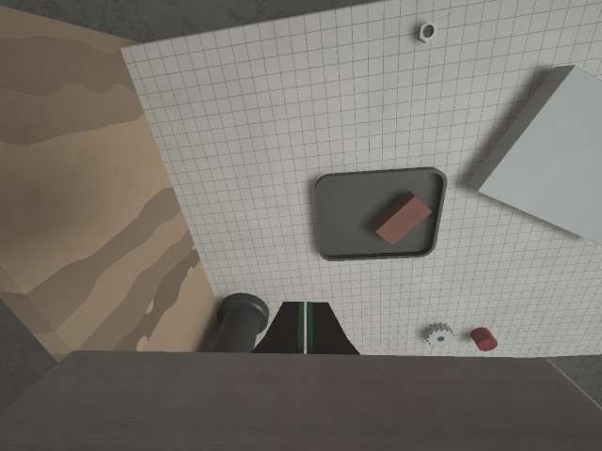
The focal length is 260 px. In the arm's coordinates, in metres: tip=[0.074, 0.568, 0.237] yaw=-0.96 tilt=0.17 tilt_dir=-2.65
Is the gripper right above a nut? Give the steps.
Nut: pixel (433, 31)
Going straight down, the gripper lands at: (310, 159)
Gap right in the picture: about 0.122 m
Gap up in the picture: about 0.133 m
Picture right, in the arm's axes = (cos(yaw), sin(yaw)) = (cos(-0.96), sin(-0.96)) = (0.574, -0.819)
Picture up, in the arm's axes = (-sin(yaw), cos(yaw)) = (0.819, 0.574)
Move = gap right * picture right + gap up * picture up = 0.122 * (0.574, -0.819) + 0.133 * (0.819, 0.574) = (0.179, -0.024) m
Target = tip + move = (0.074, 0.568) + (0.179, -0.024) = (0.253, 0.544) m
Distance to move = sqrt(0.179^2 + (-0.024)^2) = 0.181 m
Lined up (within 0.02 m)? 0.181 >= 0.02, so no
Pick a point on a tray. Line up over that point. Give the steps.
Tray: pixel (366, 204)
Going straight down, the gripper lands at: (310, 159)
Gap right in the picture: about 0.078 m
Gap up in the picture: about -0.059 m
Picture right, in the arm's axes = (cos(yaw), sin(yaw)) = (cos(-0.96), sin(-0.96)) = (0.574, -0.819)
Picture up, in the arm's axes = (-sin(yaw), cos(yaw)) = (0.819, 0.574)
Move = gap right * picture right + gap up * picture up = 0.078 * (0.574, -0.819) + (-0.059) * (0.819, 0.574) = (-0.004, -0.098) m
Target = tip + move = (0.074, 0.568) + (-0.004, -0.098) = (0.070, 0.470) m
Distance to move = sqrt((-0.004)^2 + (-0.098)^2) = 0.098 m
Lined up before moving (within 0.02 m)? 0.098 >= 0.02, so no
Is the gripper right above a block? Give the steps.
Block: pixel (402, 218)
Going straight down, the gripper lands at: (310, 159)
Gap right in the picture: about 0.123 m
Gap up in the picture: about -0.070 m
Picture right, in the arm's axes = (cos(yaw), sin(yaw)) = (cos(-0.96), sin(-0.96)) = (0.574, -0.819)
Picture up, in the arm's axes = (-sin(yaw), cos(yaw)) = (0.819, 0.574)
Move = gap right * picture right + gap up * picture up = 0.123 * (0.574, -0.819) + (-0.070) * (0.819, 0.574) = (0.013, -0.141) m
Target = tip + move = (0.074, 0.568) + (0.013, -0.141) = (0.087, 0.427) m
Distance to move = sqrt(0.013^2 + (-0.141)^2) = 0.142 m
Lined up (within 0.02 m)? 0.142 >= 0.02, so no
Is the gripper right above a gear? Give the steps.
Gear: pixel (438, 334)
Going straight down, the gripper lands at: (310, 159)
Gap right in the picture: about 0.230 m
Gap up in the picture: about -0.300 m
Picture right, in the arm's axes = (cos(yaw), sin(yaw)) = (cos(-0.96), sin(-0.96)) = (0.574, -0.819)
Picture up, in the arm's axes = (-sin(yaw), cos(yaw)) = (0.819, 0.574)
Move = gap right * picture right + gap up * picture up = 0.230 * (0.574, -0.819) + (-0.300) * (0.819, 0.574) = (-0.114, -0.361) m
Target = tip + move = (0.074, 0.568) + (-0.114, -0.361) = (-0.040, 0.207) m
Distance to move = sqrt((-0.114)^2 + (-0.361)^2) = 0.379 m
Lined up (within 0.02 m)? 0.379 >= 0.02, so no
